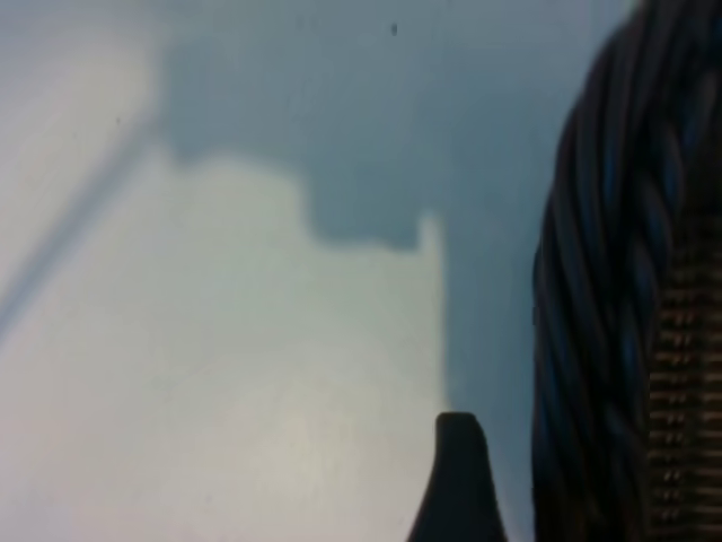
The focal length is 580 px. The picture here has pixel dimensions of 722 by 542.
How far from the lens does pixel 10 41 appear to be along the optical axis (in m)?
0.175

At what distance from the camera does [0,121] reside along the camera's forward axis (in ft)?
0.590

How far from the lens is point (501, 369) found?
0.191 metres

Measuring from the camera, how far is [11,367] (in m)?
0.192

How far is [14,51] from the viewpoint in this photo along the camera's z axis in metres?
0.176

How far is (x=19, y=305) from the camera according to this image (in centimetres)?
18.9
